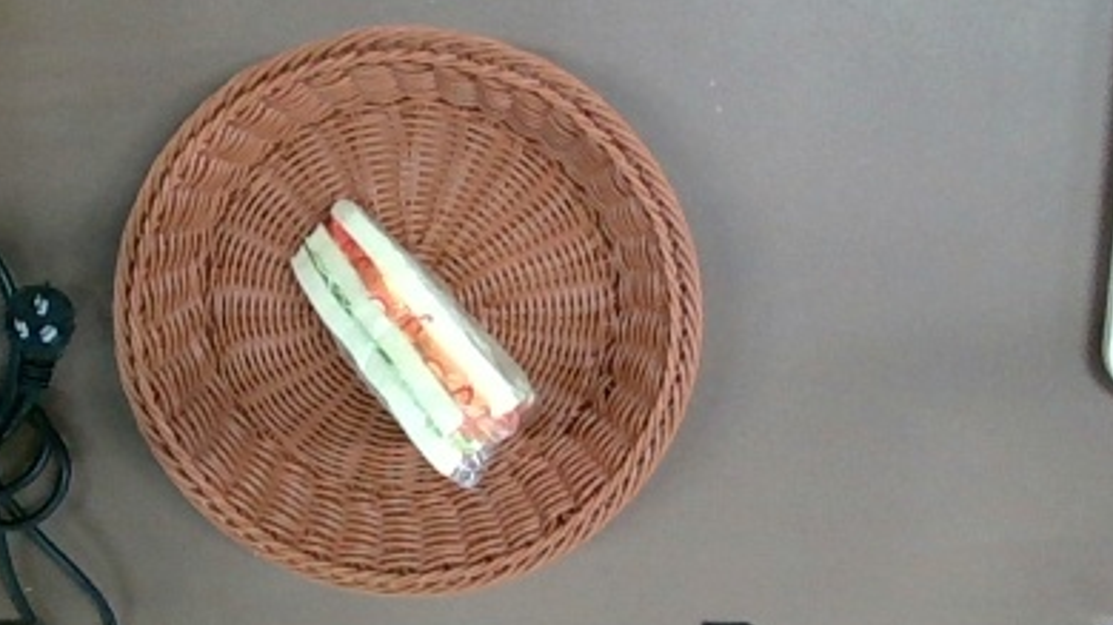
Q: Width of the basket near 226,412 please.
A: About 289 millimeters across.
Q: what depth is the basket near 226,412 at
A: I'd say 598 millimeters.
